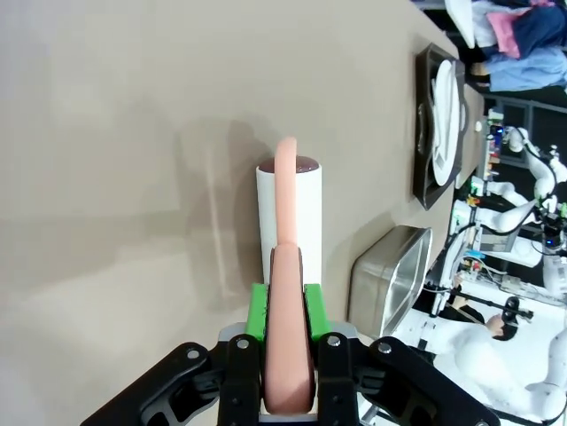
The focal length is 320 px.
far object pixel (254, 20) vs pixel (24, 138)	Pixel (254, 20).
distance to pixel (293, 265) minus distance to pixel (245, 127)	-0.056 m.
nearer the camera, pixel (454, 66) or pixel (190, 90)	Pixel (190, 90).
